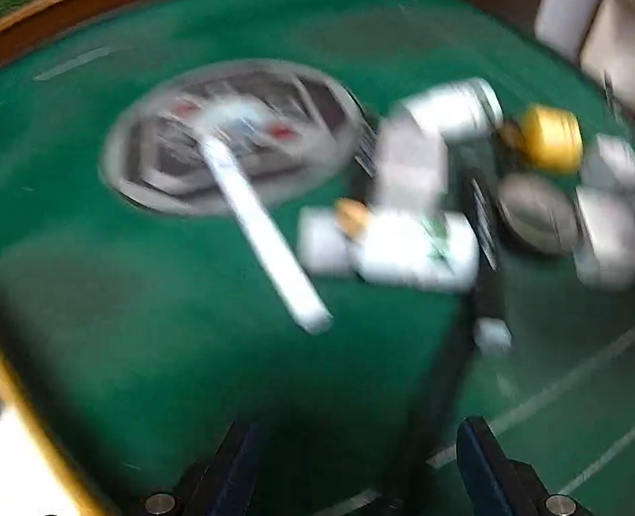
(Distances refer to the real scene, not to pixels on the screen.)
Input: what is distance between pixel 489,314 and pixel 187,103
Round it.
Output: 28 centimeters.
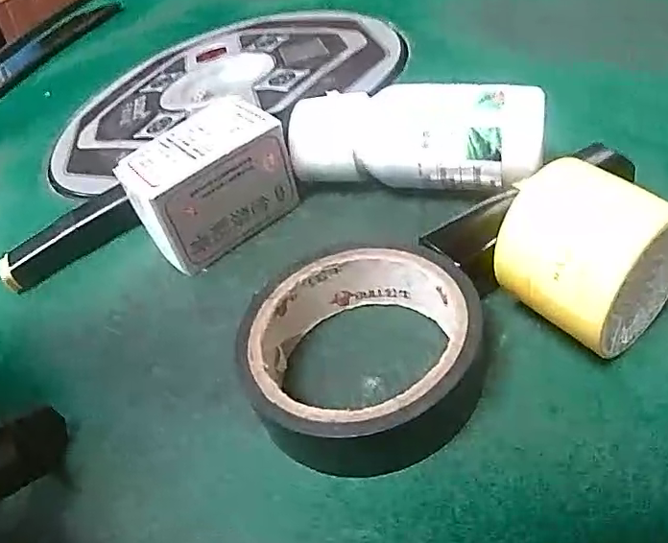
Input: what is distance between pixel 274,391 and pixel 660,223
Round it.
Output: 9 centimeters.
